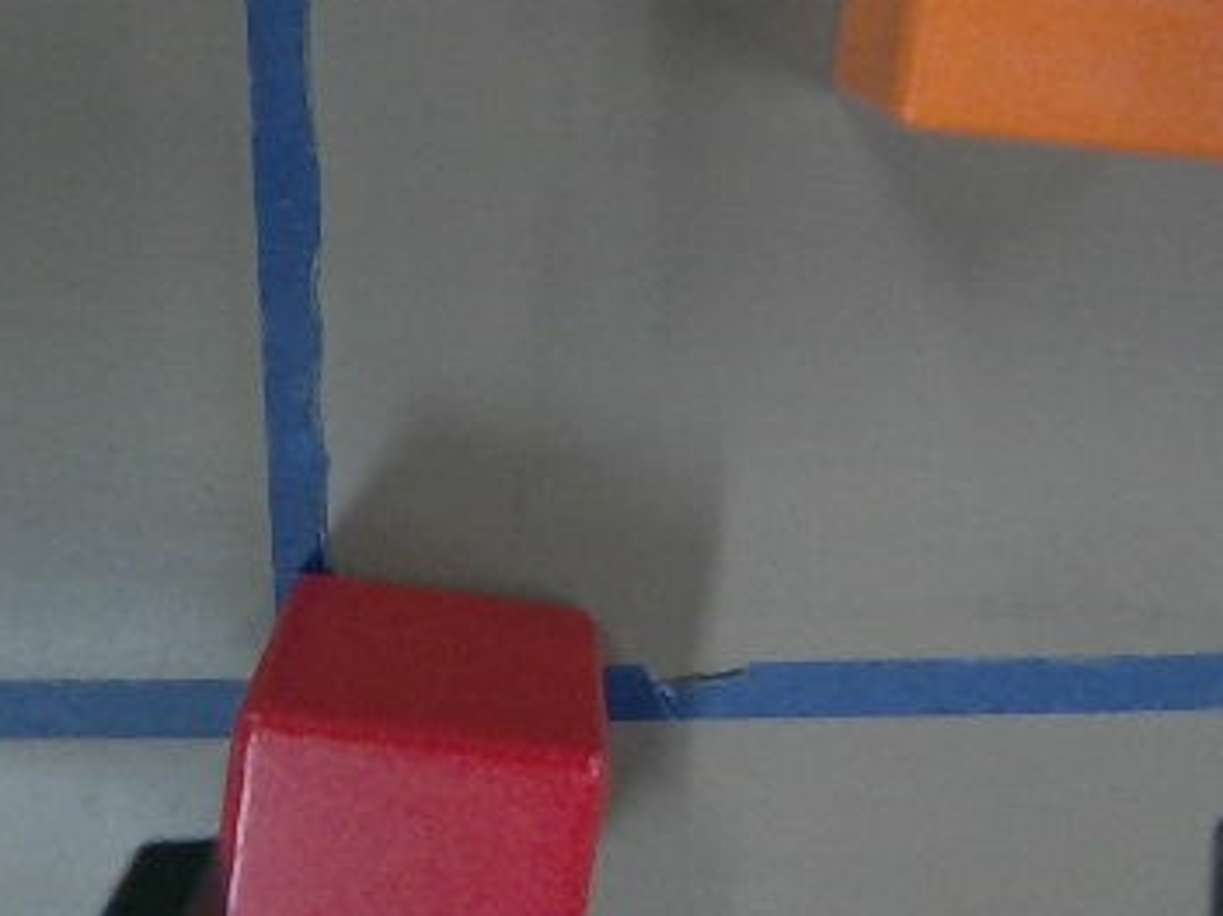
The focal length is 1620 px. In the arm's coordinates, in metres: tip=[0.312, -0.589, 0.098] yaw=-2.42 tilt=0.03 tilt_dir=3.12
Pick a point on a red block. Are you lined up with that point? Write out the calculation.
Red block: pixel (416, 771)
Spot straight below the gripper: (657, 573)
Gap right in the picture ≈ -0.034 m
Gap up in the picture ≈ -0.010 m
Picture right, in the arm's axes = (cos(yaw), sin(yaw)) = (cos(-2.42), sin(-2.42)) = (-0.751, -0.661)
Picture up, in the arm's axes = (-sin(yaw), cos(yaw)) = (0.661, -0.751)
Move = gap right * picture right + gap up * picture up = -0.034 * (-0.751, -0.661) + (-0.010) * (0.661, -0.751) = (0.019, 0.030) m
Target = tip + move = (0.312, -0.589) + (0.019, 0.030) = (0.331, -0.559) m
Distance to move = sqrt(0.019^2 + 0.030^2) = 0.036 m
Lined up (within 0.02 m)? 0.036 >= 0.02, so no
